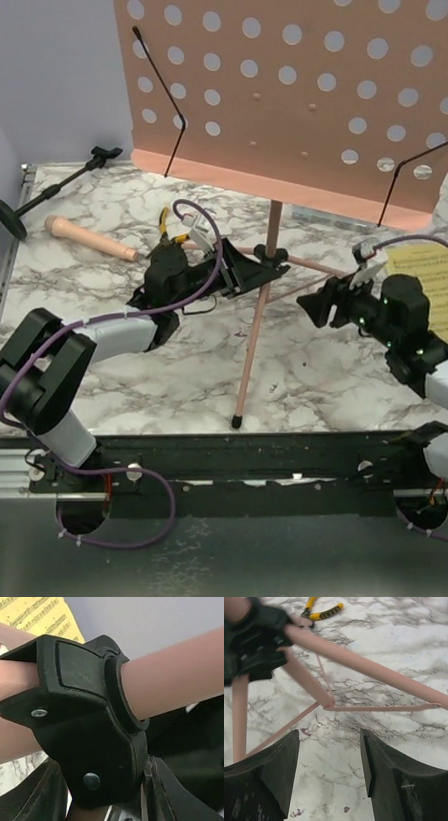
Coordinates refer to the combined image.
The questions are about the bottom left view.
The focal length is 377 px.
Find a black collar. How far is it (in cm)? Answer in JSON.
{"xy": [84, 724], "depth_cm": 10.8}
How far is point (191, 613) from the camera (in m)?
0.643
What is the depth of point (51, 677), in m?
0.095
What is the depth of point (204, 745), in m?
0.229
